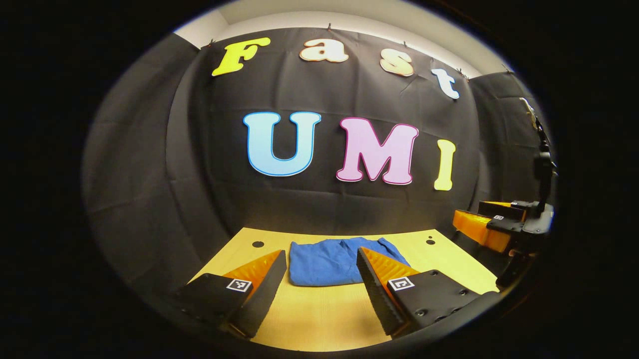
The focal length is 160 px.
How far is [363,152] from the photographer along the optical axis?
2.068ft

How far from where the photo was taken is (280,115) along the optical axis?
600mm

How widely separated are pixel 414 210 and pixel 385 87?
71.1cm

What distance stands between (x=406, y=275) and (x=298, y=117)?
0.660m

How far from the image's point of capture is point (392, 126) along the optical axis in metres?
0.614

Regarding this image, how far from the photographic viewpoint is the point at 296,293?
1.141ft

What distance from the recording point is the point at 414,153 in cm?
63.4

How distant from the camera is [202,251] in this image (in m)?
0.668

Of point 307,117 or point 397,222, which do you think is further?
point 397,222

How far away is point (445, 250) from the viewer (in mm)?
483

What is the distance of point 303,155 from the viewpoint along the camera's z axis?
644 millimetres

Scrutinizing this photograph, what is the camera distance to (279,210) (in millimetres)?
716

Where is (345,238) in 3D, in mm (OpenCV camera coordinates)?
(136, 306, 735)

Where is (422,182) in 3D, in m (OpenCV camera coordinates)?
(0.514, -0.006, 0.669)

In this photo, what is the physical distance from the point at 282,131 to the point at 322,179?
0.285 meters

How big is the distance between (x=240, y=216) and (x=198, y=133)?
1.755ft

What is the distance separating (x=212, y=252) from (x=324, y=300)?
2.502ft

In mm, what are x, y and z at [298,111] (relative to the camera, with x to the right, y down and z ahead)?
(-82, -339, 598)

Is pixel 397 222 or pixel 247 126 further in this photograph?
pixel 397 222

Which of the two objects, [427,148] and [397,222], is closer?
[427,148]

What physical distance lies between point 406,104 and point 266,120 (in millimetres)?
645
